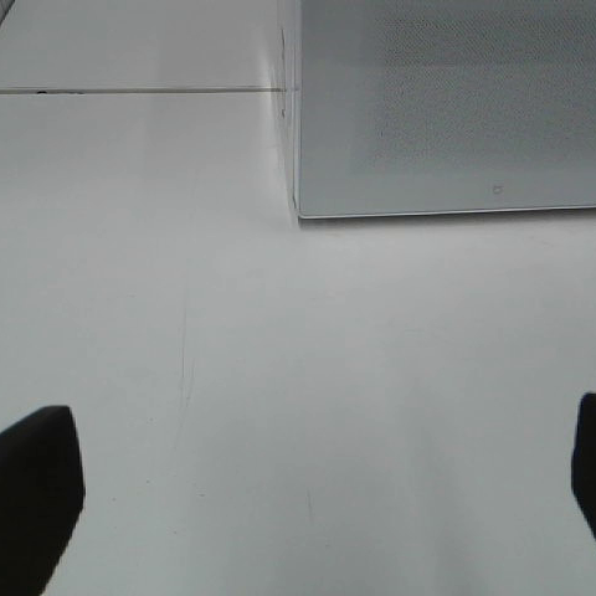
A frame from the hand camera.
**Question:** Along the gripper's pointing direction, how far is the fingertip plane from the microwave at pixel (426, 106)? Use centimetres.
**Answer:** around 39.2 cm

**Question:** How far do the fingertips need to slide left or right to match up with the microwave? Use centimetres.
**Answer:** 8.7 cm right

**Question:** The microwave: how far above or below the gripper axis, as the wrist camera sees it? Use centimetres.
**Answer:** 2.3 cm up

